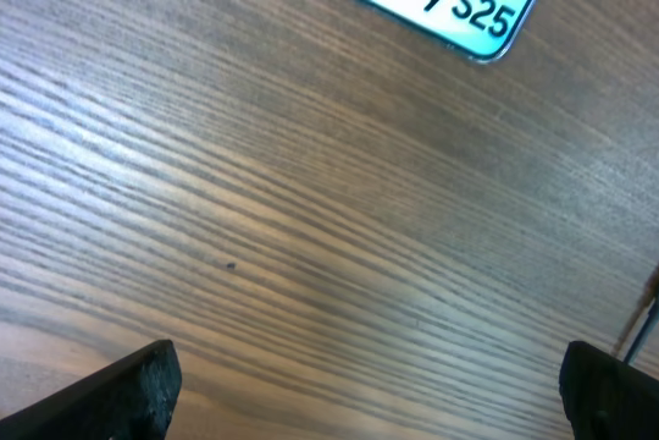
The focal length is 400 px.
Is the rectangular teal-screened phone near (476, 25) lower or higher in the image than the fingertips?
In the image, the rectangular teal-screened phone near (476, 25) appears higher than the fingertips.
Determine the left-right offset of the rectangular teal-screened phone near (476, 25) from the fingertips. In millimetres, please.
For the rectangular teal-screened phone near (476, 25): 32 mm right.
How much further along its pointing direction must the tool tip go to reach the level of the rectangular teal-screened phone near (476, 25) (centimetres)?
6.5 cm or so.
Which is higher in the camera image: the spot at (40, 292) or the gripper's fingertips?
In the camera image, the spot at (40, 292) appears higher than the gripper's fingertips.
